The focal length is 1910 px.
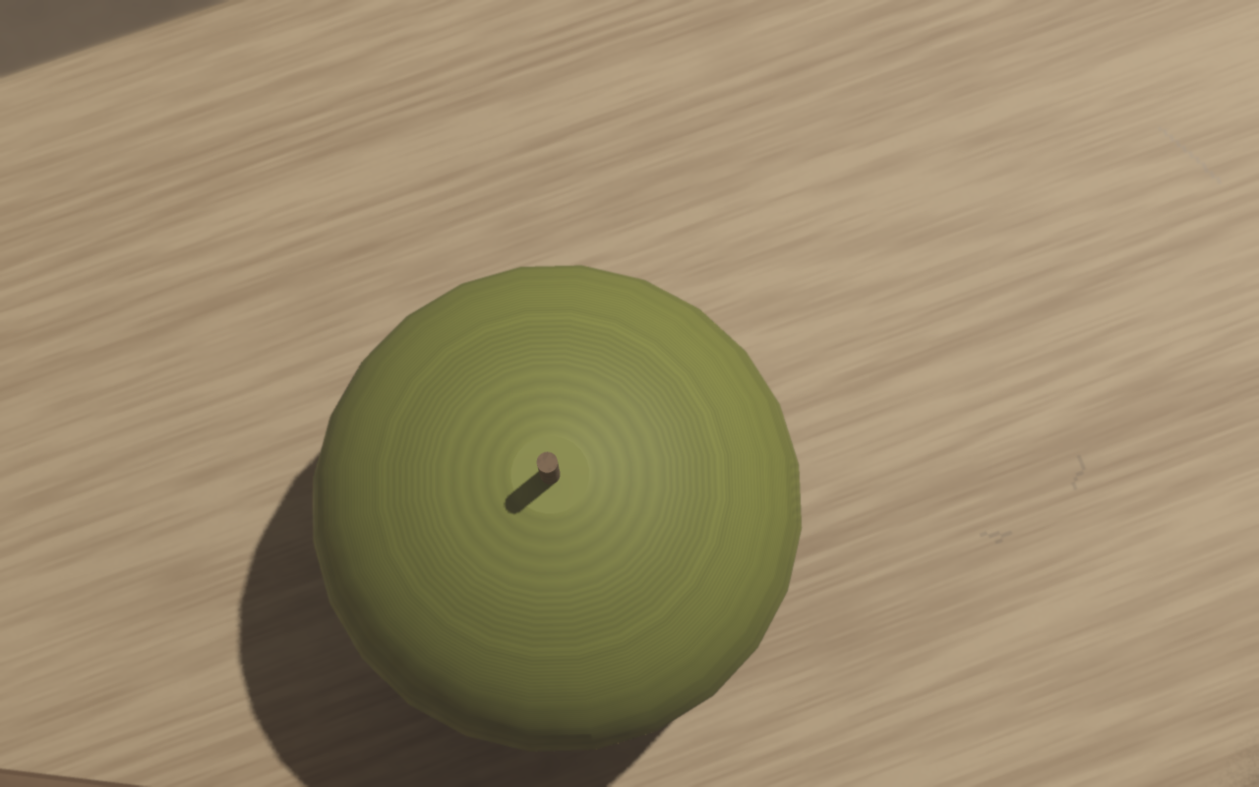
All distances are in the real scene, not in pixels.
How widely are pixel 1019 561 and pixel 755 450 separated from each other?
0.07 m

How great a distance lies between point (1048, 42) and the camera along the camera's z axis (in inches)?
12.28

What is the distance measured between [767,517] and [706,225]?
0.07 metres

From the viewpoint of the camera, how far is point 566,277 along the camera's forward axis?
25.4 centimetres

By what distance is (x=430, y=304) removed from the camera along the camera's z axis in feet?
0.85

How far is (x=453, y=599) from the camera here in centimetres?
23.7

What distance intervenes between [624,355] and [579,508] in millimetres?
21

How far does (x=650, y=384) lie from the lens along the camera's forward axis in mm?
241

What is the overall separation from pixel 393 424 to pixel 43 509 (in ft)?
0.27

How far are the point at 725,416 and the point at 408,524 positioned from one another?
4.3cm

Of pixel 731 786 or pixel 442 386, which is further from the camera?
pixel 731 786

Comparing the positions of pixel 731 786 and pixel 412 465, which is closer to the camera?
pixel 412 465

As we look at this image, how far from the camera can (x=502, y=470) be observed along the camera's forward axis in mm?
236

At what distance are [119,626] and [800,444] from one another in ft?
0.36

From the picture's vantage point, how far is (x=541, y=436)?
0.24 m

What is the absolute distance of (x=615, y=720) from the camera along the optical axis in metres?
0.25

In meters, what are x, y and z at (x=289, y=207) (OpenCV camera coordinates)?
(-0.055, -0.030, 0.306)

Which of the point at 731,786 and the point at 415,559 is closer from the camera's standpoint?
the point at 415,559

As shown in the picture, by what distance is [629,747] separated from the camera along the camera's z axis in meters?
0.29

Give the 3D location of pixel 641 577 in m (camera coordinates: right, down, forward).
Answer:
(0.002, 0.023, 0.236)

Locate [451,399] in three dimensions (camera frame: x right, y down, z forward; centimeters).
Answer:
(-2.2, 0.1, 24.0)
